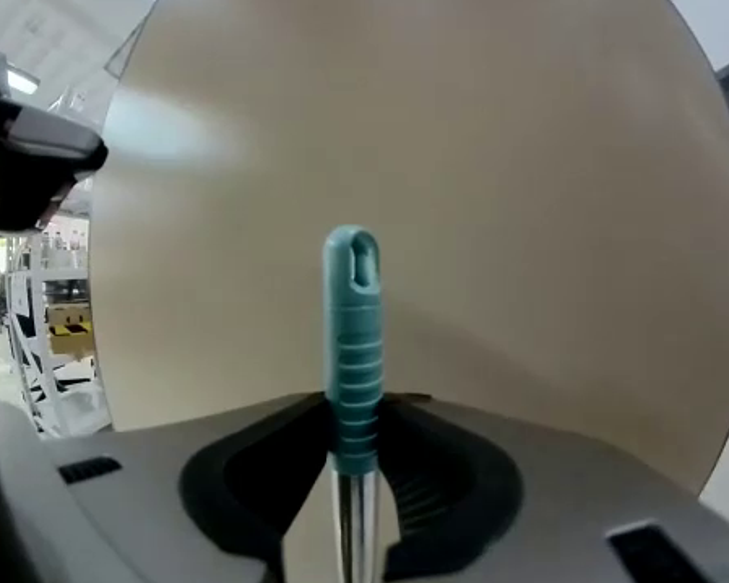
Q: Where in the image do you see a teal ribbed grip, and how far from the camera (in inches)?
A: (353, 349), 3.6 inches
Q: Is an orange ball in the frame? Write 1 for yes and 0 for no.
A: 0
